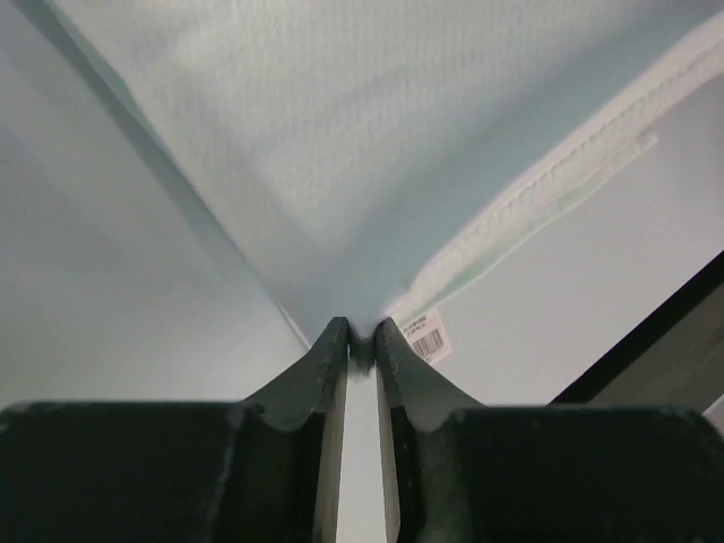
What depth does the camera see pixel x=382, y=35 at in cm? I'd estimate 18.4 cm.
What depth does the camera see pixel x=576, y=129 at in cm? I'd estimate 23.4 cm.
What depth does the camera see pixel x=170, y=203 at in cm? I'd estimate 17.7 cm.
What depth does the camera see pixel x=369, y=125 at in cm? I'd estimate 19.6 cm.
What depth does the camera see pixel x=498, y=293 at in cm? I'd estimate 26.2 cm.
What depth does the camera see pixel x=119, y=368 at in cm? I'd estimate 19.4 cm.
